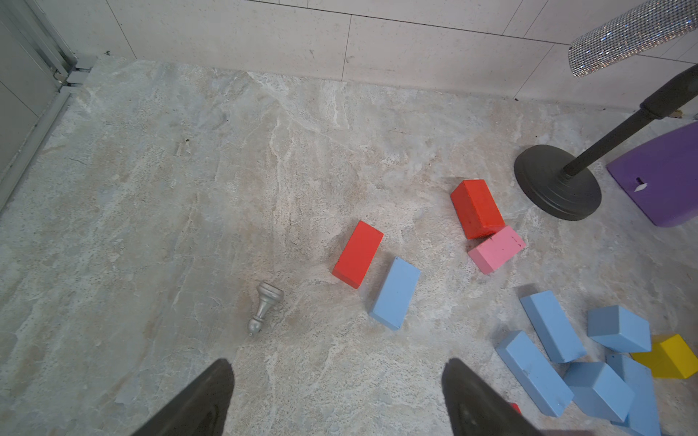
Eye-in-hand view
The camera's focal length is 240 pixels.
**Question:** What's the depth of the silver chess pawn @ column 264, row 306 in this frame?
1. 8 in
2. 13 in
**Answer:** 1

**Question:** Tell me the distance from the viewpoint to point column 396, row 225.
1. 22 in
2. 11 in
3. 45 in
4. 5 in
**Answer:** 2

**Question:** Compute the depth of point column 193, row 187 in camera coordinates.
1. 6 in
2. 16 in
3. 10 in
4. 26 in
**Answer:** 3

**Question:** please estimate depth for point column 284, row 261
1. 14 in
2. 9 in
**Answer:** 2

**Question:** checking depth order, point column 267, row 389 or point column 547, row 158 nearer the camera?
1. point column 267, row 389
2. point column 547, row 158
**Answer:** 1

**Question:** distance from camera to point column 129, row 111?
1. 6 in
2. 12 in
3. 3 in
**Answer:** 2

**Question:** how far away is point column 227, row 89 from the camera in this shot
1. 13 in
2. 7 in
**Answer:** 1

